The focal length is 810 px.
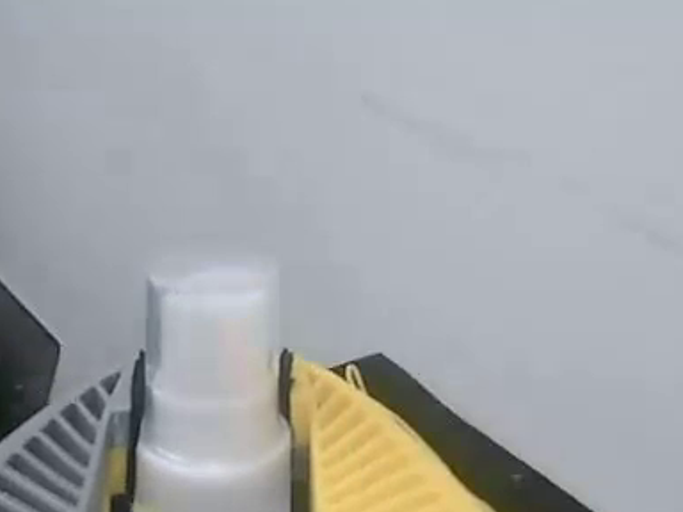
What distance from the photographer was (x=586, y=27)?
0.683 meters

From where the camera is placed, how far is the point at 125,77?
107.7 centimetres

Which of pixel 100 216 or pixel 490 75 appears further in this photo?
pixel 100 216

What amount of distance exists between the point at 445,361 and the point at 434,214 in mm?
144

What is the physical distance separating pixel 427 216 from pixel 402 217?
0.030m

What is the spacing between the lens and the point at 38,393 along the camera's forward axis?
4.307 ft

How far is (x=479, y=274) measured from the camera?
2.521ft

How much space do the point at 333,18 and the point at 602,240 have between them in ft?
1.168

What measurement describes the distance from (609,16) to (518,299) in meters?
0.247

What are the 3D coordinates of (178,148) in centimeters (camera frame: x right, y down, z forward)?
(-20.9, -13.9, 102.5)

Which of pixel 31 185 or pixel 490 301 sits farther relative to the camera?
pixel 31 185

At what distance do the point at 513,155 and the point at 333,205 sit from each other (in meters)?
0.214

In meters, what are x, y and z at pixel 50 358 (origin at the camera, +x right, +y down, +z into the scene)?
(-0.476, 0.168, 1.287)

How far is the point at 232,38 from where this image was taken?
940 mm

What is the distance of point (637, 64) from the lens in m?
0.661

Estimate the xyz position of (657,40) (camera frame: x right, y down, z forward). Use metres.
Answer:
(0.240, -0.166, 0.650)

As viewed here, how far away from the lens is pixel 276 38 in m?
0.895

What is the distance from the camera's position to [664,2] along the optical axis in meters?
0.645

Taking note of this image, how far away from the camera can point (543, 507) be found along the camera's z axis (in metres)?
0.702

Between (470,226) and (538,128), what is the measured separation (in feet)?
0.356
